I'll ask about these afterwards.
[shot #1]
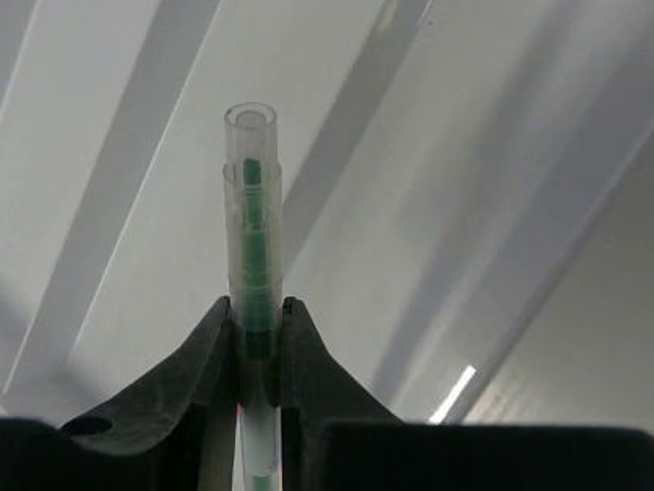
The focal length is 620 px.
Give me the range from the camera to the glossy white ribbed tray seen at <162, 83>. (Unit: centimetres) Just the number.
24.0
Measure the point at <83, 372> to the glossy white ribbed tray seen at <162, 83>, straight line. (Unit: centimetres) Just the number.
14.1
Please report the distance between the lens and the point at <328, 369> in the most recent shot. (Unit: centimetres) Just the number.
10.0
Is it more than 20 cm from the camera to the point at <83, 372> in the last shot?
yes
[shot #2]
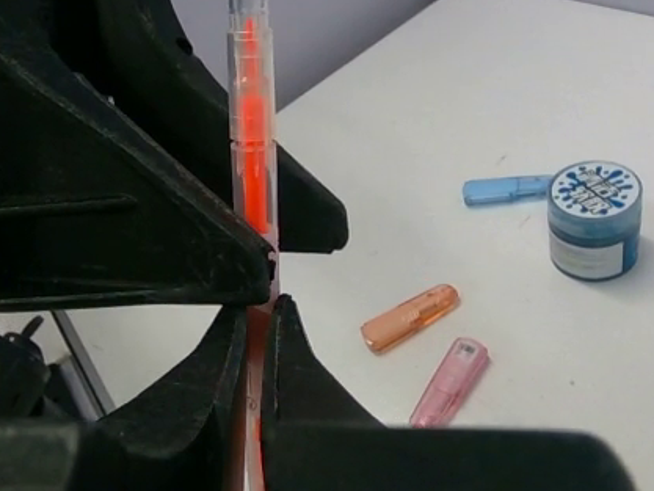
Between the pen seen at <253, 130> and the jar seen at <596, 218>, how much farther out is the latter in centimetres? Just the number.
31.7
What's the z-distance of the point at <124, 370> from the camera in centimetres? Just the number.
56.9
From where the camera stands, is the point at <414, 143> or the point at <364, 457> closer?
point at <364, 457>
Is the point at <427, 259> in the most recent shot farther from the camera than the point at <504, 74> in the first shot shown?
yes
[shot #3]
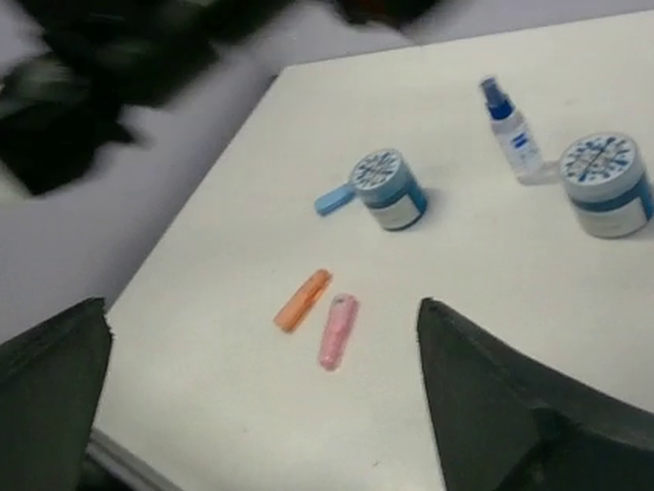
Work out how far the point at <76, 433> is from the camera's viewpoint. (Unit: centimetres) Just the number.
12.7
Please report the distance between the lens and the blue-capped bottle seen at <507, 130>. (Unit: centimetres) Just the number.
59.8
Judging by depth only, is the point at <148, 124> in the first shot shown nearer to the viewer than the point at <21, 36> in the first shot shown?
yes
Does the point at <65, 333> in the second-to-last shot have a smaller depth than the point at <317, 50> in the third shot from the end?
no
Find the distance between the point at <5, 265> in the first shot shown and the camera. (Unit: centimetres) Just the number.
30.5
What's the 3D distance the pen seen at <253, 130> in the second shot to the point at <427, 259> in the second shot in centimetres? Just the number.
44.1
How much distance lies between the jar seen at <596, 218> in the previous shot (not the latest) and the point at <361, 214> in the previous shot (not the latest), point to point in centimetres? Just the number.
23.4
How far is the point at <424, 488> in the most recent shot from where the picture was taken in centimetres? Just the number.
50.4
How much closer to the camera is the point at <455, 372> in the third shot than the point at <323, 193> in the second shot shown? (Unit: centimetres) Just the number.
4.3
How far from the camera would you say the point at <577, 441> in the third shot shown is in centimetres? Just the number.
7.3
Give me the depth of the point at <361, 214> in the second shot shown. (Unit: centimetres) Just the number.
61.8
